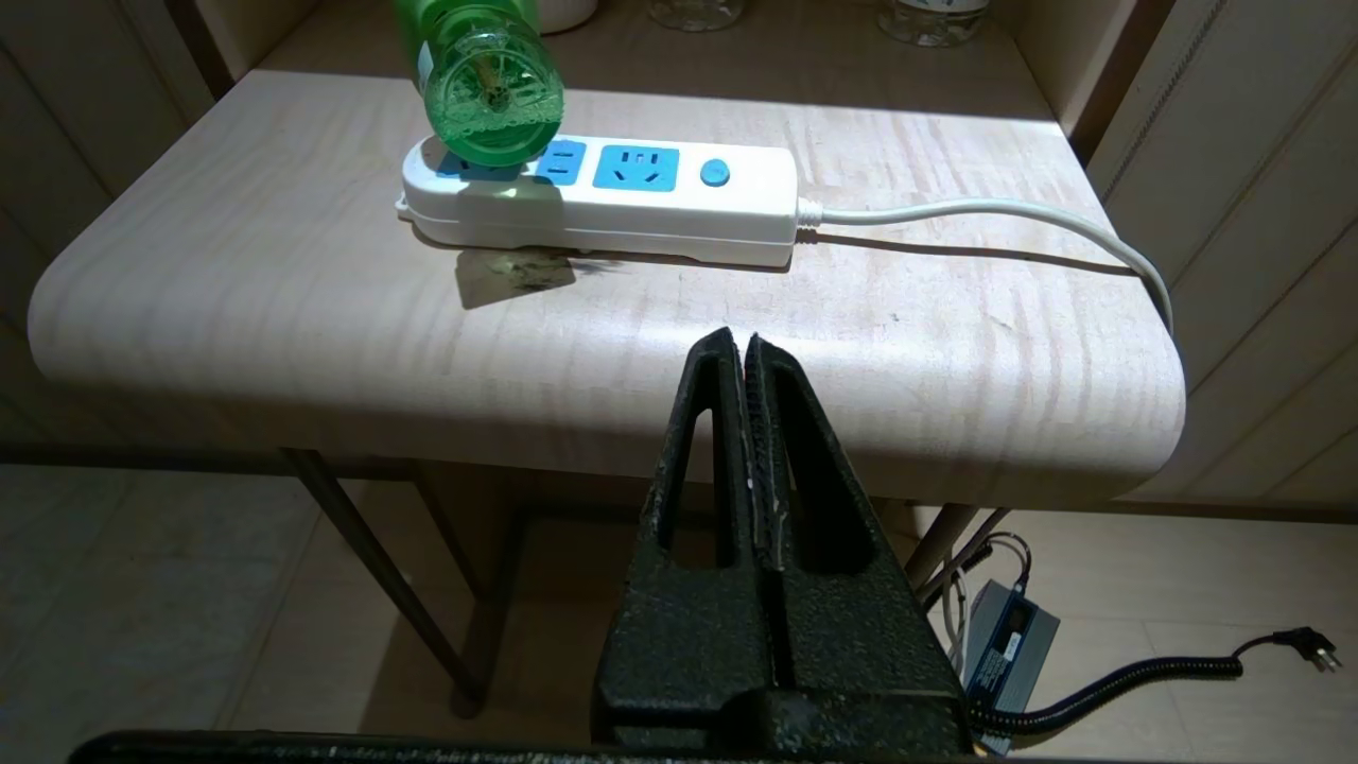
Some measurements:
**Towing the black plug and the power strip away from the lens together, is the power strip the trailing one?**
yes

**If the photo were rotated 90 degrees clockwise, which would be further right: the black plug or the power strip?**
the power strip

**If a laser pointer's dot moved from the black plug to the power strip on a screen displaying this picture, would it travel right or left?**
left

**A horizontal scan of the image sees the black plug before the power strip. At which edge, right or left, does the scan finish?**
left

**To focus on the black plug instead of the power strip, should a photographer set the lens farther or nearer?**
farther

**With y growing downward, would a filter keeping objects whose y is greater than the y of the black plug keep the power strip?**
no

